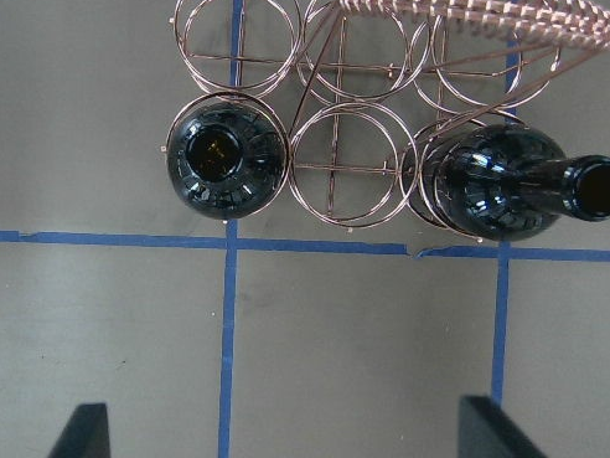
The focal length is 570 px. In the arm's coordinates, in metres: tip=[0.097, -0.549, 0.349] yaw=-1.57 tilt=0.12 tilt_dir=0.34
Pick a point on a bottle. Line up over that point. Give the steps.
Bottle: pixel (500, 181)
Going straight down, the gripper lands at: (268, 273)
Gap right in the picture ≈ 0.128 m
Gap up in the picture ≈ 0.070 m
Picture right, in the arm's axes = (cos(yaw), sin(yaw)) = (cos(-1.57), sin(-1.57)) = (0.001, -1.000)
Picture up, in the arm's axes = (-sin(yaw), cos(yaw)) = (1.000, 0.001)
Move = gap right × picture right + gap up × picture up = 0.128 × (0.001, -1.000) + 0.070 × (1.000, 0.001) = (0.070, -0.128) m
New position = tip + move = (0.097, -0.549) + (0.070, -0.128) = (0.167, -0.677) m
Length of the move = √(0.070² + (-0.128)²) = 0.146 m
Lined up already (within 0.02 m)? 0.146 ≥ 0.02, so no
